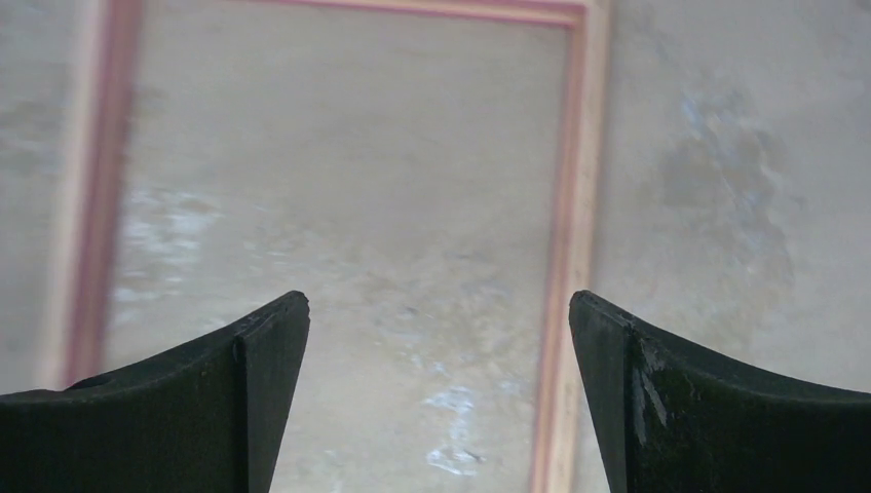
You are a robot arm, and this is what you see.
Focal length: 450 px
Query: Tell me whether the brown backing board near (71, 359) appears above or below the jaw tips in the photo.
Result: below
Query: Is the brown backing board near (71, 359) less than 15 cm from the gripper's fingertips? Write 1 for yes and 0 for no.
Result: 0
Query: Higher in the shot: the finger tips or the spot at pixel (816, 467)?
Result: the finger tips
